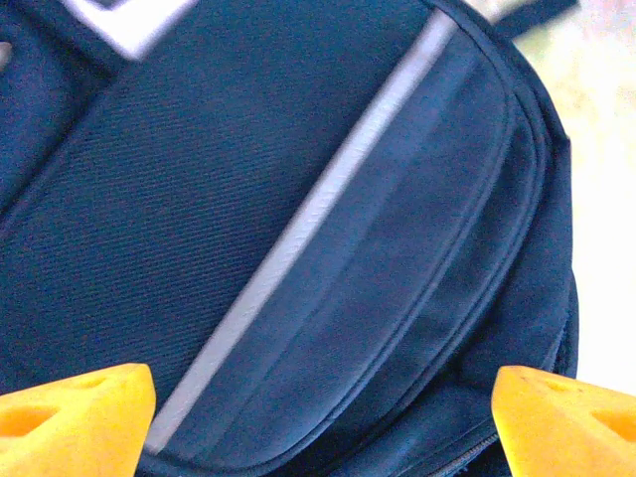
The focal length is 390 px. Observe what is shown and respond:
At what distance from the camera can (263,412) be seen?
0.163 meters

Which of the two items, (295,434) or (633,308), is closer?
(295,434)

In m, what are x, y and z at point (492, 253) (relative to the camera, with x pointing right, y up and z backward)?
(0.080, -0.007, -0.179)

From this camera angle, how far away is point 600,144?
28.3 centimetres

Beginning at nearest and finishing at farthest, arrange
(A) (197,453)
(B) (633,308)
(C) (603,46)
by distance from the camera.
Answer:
1. (A) (197,453)
2. (B) (633,308)
3. (C) (603,46)

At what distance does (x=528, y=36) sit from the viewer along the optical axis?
298mm

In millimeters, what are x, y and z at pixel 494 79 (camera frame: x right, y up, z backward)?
(82, 74, -181)

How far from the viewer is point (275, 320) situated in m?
0.163

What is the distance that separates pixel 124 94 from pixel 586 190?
0.295 metres

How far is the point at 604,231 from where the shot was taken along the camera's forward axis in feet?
0.879

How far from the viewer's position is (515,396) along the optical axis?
81 millimetres

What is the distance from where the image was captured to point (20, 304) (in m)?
0.158

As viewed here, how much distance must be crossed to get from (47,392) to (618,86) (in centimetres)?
38.7

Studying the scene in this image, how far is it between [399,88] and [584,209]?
18.3 cm

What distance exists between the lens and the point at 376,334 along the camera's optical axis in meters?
0.167

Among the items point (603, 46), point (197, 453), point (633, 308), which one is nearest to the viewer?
point (197, 453)

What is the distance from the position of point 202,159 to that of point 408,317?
11.3 cm

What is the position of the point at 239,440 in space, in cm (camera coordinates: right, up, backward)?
(-3.2, -8.4, -16.1)

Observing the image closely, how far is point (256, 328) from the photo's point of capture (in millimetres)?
161

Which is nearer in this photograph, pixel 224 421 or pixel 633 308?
pixel 224 421

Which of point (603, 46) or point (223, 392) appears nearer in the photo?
point (223, 392)

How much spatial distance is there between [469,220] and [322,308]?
77 mm

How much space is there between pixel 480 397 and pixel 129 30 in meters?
0.232
